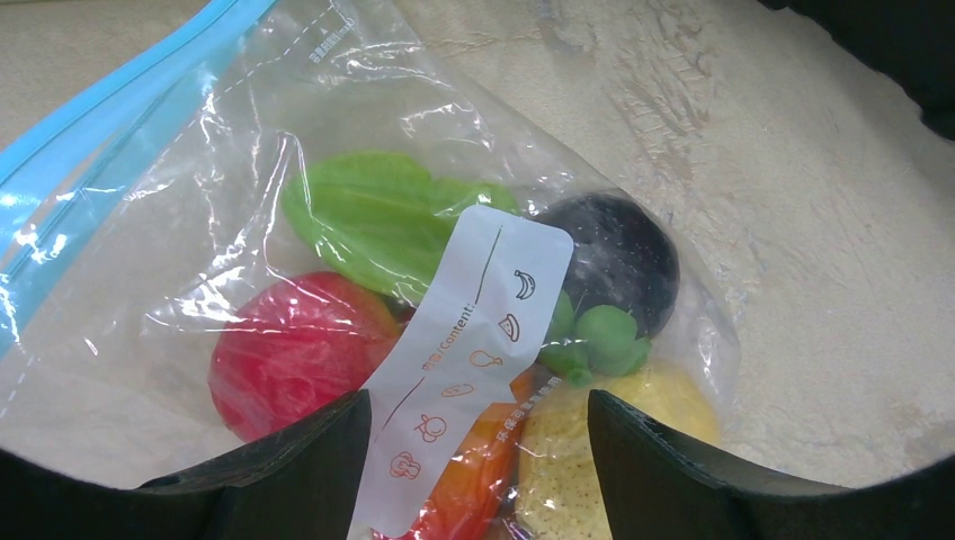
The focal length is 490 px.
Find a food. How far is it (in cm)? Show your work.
Pixel: (306, 340)
Edge pixels: (212, 391), (381, 301)
Span in pixels = √((381 − 212)² + (391 − 301)²) = 191 px
Real span ≈ 6.6 cm
Depth = focal length × real span / span in pixels = 490 × 6.6 / 191 = 16.9 cm
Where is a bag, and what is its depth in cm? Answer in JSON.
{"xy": [313, 231], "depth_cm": 18.4}
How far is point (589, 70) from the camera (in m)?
0.241
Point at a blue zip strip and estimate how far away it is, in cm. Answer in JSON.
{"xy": [207, 50], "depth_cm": 15.1}
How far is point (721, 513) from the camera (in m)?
0.065
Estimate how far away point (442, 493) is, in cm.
16.3
